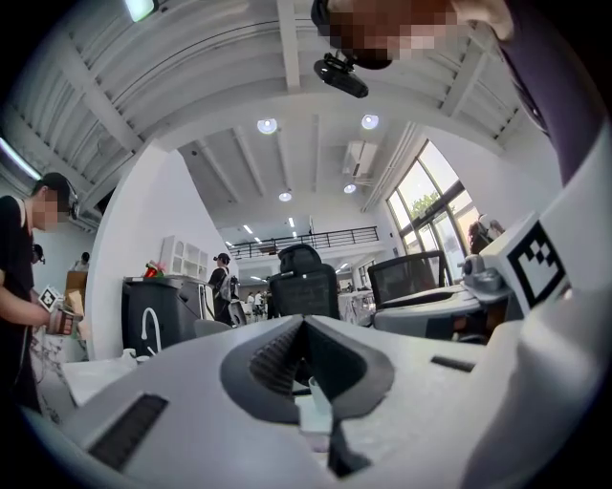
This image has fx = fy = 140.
[INFO] viewer distance to the surface at (186, 159) (metres): 3.6
[INFO] viewer distance to the surface at (285, 242) (metres): 6.3
[INFO] viewer distance to the surface at (191, 324) (metres): 0.8
[INFO] viewer distance to the surface at (373, 129) (metres): 3.7
